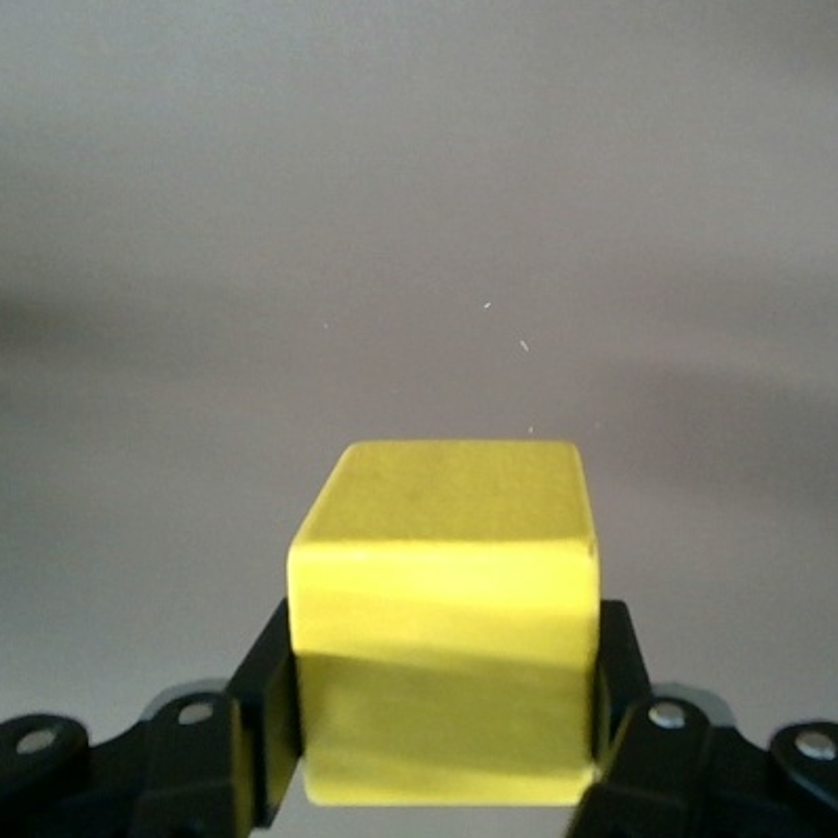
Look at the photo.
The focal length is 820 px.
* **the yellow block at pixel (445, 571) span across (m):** 0.05
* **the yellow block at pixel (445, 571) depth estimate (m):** 0.13
